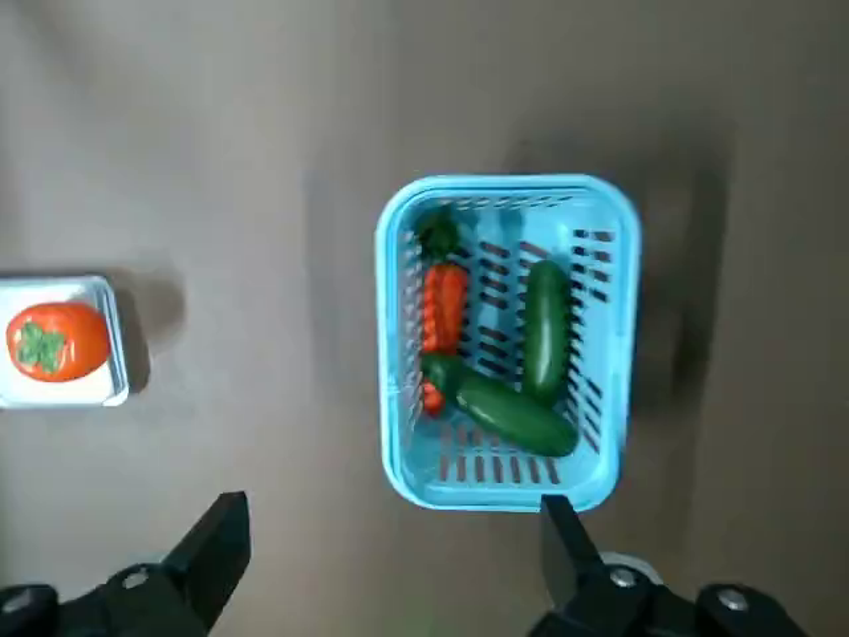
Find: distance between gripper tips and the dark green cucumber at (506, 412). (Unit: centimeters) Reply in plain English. The dark green cucumber at (506, 412) is 34.5 centimeters away.
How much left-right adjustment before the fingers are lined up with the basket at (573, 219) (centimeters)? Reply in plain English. About 15.2 centimeters to the right, I think.
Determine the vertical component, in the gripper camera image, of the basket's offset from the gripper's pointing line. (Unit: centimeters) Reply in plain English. Around 11.3 centimeters up, I think.
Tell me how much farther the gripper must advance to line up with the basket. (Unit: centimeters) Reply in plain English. Roughly 36.4 centimeters ahead of the tips.
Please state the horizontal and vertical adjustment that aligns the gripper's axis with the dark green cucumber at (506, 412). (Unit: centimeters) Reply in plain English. The alignment correction needed for the dark green cucumber at (506, 412) in the end effector's frame is 8.3 centimeters to the right and 7.0 centimeters down.
